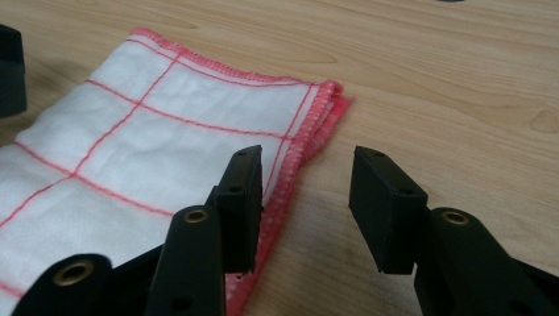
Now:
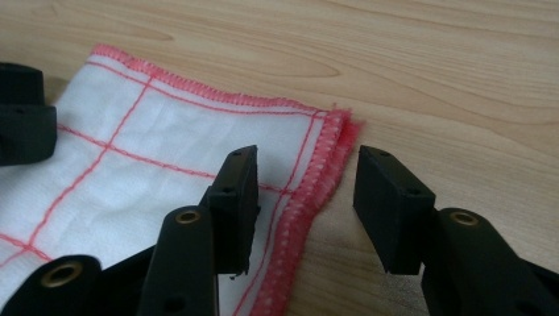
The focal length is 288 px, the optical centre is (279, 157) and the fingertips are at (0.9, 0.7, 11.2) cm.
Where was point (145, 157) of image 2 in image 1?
[171, 114]
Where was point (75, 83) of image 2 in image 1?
[115, 54]
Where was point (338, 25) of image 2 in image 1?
[338, 23]
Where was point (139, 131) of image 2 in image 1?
[166, 93]
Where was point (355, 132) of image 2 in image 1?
[345, 104]
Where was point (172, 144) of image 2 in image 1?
[193, 105]
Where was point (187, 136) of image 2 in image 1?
[207, 100]
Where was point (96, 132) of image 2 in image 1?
[129, 92]
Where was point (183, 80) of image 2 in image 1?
[205, 59]
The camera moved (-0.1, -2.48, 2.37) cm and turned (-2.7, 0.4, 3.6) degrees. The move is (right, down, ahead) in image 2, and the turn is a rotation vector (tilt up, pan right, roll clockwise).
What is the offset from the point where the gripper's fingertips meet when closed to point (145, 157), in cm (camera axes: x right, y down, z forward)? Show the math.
Same point in image 1: (171, 114)
Lens distortion: small
Without the rotation = (171, 114) rotated by (2.7, -0.4, -3.6) degrees = (165, 107)
Disparity in y = 107 − 157 = -50 px
Pixels from centre = 107 − 157 = -50 px
Depth = (focal length × move down − pixels from centre × move ahead) / disparity = (288 × (-2.48) − (-50) × 2.37) / (-50) = (-714.24 − (-118.5)) / (-50) = -595.74 / (-50) = 11.9 cm
Right of the camera = (x − centre x) × depth / focal length = (145 − 279) × 11.9 / 288 = -5.5 cm
Down from the camera = (y − centre y) × depth / focal length = (157 − 157) × 11.9 / 288 = 0.0 cm
From the fingertips = (right, down, depth) − fingertips = (-5.5, 0.0, 11.9) − (0.9, 0.7, 11.2) = (-6.4, -0.7, 0.7) cm
Between the fingers? no
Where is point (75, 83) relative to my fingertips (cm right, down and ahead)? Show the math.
Same point in image 1: (115, 54)
Lens distortion: small
Without the rotation = (115, 54) rotated by (2.7, -0.4, -3.6) degrees = (103, 49)
Disparity in y = 49 − 83 = -34 px
Pixels from centre = 49 − 157 = -108 px
Depth = (focal length × move down − pixels from centre × move ahead) / disparity = (288 × (-2.48) − (-108) × 2.37) / (-34) = (-714.24 − (-255.96)) / (-34) = -458.28 / (-34) = 13.5 cm
Right of the camera = (x − centre x) × depth / focal length = (75 − 279) × 13.5 / 288 = -9.6 cm
Down from the camera = (y − centre y) × depth / focal length = (83 − 157) × 13.5 / 288 = -3.5 cm
From the fingertips = (right, down, depth) − fingertips = (-9.6, -3.5, 13.5) − (0.9, 0.7, 11.2) = (-10.5, -4.2, 2.3) cm
Between the fingers? no
